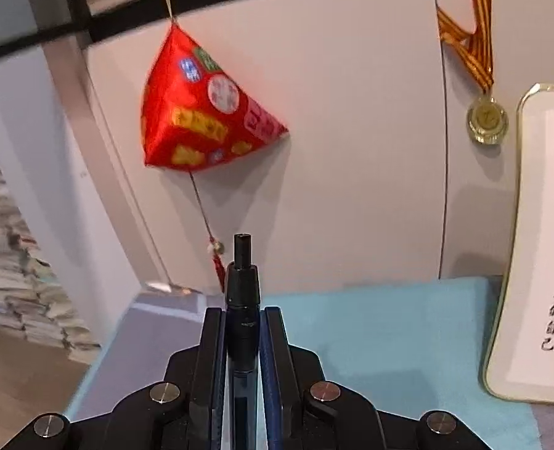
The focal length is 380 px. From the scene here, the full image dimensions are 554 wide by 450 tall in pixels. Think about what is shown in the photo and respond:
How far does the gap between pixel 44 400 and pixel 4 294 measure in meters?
0.381

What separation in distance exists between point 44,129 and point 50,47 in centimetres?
13.6

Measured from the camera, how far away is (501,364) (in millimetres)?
248

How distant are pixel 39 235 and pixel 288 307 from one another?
0.556 m

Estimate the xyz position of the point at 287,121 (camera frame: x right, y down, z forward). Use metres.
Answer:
(0.016, -0.144, 0.515)

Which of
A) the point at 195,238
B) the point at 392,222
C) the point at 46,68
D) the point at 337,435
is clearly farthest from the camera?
the point at 195,238

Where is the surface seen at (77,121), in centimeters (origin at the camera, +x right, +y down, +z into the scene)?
(-30.8, -16.1, 51.6)

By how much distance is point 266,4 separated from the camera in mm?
427

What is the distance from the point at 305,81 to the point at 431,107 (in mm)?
174

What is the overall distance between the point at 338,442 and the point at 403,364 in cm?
27.3

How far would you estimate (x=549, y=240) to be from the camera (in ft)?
0.727

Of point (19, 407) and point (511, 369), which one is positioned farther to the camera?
point (19, 407)

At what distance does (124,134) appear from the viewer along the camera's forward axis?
0.568 m

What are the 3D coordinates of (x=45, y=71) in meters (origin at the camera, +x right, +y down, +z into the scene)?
(-0.336, -0.228, 0.451)

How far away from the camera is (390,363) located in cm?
31.3

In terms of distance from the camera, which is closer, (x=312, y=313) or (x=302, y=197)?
(x=312, y=313)

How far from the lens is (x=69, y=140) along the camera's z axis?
51.6 cm

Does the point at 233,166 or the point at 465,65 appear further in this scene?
the point at 233,166

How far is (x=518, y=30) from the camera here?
0.380 metres

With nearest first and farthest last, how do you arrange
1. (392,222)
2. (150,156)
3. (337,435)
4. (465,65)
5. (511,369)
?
1. (337,435)
2. (511,369)
3. (150,156)
4. (465,65)
5. (392,222)

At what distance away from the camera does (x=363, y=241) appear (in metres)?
0.608

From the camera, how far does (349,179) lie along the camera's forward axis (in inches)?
21.69

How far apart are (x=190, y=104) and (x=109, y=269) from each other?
0.405 meters
